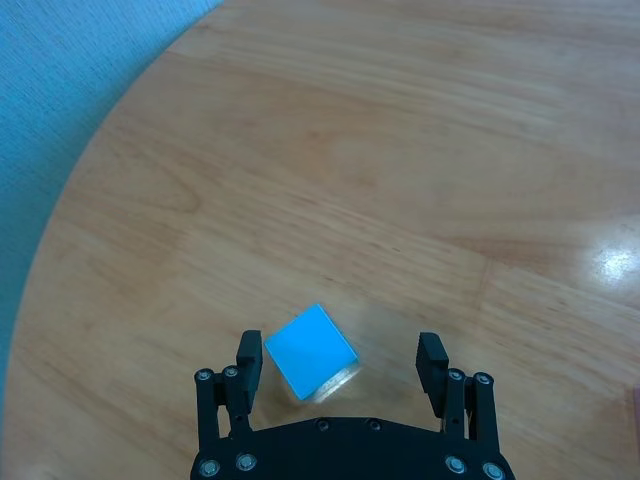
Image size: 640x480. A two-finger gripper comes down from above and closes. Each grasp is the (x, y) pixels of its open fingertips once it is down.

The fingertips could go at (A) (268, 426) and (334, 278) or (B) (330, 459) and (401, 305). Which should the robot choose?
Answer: A

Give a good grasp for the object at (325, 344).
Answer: [[272, 390], [361, 324]]

